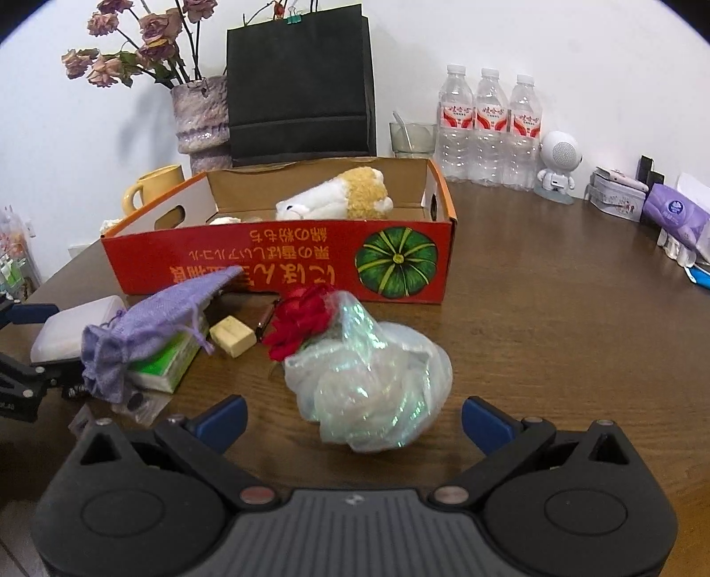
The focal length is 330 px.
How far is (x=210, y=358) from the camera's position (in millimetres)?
219

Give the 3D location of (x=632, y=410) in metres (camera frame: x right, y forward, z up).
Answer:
(0.189, 0.160, -0.062)

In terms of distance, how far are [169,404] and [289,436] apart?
0.087 metres

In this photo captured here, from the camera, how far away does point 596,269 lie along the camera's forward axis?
305 mm

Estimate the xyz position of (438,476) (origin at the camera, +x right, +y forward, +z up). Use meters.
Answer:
(0.041, 0.149, -0.078)

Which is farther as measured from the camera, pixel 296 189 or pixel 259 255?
pixel 296 189

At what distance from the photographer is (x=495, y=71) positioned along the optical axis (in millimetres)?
417

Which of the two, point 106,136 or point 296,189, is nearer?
point 296,189

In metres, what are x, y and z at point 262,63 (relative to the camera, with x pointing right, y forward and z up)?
(-0.161, 0.421, 0.438)

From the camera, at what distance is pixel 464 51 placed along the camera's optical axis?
0.431 metres

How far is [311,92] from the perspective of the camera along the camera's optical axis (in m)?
0.445

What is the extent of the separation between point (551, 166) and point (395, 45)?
0.366 meters

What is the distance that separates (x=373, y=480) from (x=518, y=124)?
0.586 meters

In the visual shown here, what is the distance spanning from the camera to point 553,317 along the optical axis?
24.1 centimetres

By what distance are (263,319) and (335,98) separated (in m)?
0.409

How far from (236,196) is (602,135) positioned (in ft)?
2.295

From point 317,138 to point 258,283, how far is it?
357mm

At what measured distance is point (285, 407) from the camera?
0.186m

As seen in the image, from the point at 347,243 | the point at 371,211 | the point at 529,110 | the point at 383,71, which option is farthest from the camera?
the point at 383,71

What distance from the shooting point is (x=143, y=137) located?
25.23 inches

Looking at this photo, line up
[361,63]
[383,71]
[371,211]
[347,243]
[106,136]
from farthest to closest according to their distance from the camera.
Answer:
[106,136]
[383,71]
[361,63]
[371,211]
[347,243]

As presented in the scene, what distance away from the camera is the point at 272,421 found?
178 millimetres
